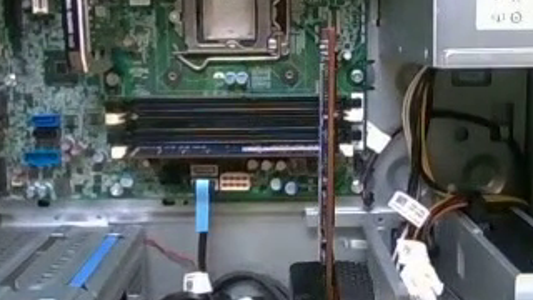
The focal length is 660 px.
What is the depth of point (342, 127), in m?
0.41
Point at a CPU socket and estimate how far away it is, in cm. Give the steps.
Location: (232, 17)
Endpoints: (179, 25), (289, 19)
Apparent span = sqrt((289 - 179)^2 + (25 - 19)^2) = 110 px
Physical span: about 6.9 cm
Depth = focal length * physical span / apparent span = 660 * 6.9 / 110 = 41.4 cm
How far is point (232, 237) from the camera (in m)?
0.45
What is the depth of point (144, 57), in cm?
42.3
